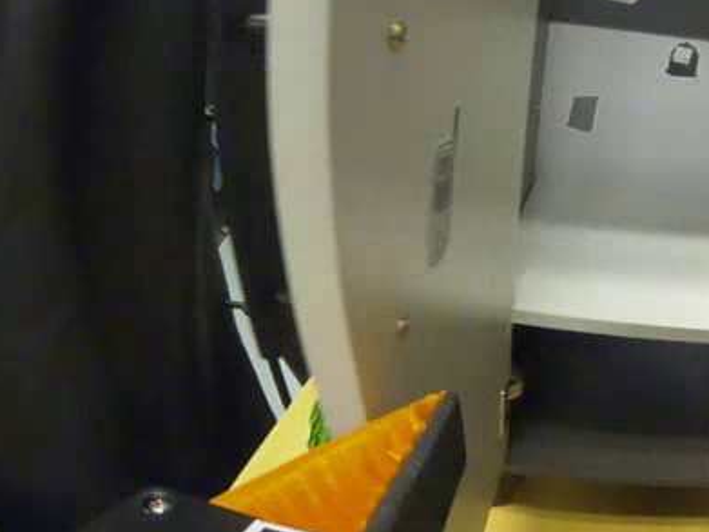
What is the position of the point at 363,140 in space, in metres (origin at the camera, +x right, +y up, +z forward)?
(0.001, 0.032, 0.132)

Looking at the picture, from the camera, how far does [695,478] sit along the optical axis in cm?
44.9

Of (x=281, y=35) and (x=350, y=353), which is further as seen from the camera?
(x=350, y=353)

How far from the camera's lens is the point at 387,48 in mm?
130

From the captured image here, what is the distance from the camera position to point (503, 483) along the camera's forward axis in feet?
2.035

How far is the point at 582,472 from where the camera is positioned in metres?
0.483

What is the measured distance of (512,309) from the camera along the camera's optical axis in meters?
0.422

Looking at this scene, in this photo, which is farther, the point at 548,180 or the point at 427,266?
the point at 548,180

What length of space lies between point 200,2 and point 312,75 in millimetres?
611

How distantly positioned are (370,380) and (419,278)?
1.90 inches

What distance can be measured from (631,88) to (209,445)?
890 mm

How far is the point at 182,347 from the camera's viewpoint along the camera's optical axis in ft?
2.712

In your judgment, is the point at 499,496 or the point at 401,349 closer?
the point at 401,349

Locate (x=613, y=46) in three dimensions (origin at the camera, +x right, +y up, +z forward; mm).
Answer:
(262, 261, 519)

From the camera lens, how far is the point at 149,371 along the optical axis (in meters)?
0.772

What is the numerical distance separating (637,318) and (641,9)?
367mm

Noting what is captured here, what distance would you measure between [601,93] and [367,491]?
0.574 m

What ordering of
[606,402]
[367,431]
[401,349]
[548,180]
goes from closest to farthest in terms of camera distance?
[367,431]
[401,349]
[606,402]
[548,180]

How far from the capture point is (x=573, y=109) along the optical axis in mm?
578

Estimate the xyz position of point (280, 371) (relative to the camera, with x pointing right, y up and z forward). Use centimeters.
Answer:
(-14.3, -21.0, 102.2)

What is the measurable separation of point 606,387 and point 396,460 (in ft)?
1.709

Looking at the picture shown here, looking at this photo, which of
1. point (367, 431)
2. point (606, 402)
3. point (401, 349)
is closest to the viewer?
point (367, 431)

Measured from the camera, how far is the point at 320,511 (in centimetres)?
10.7
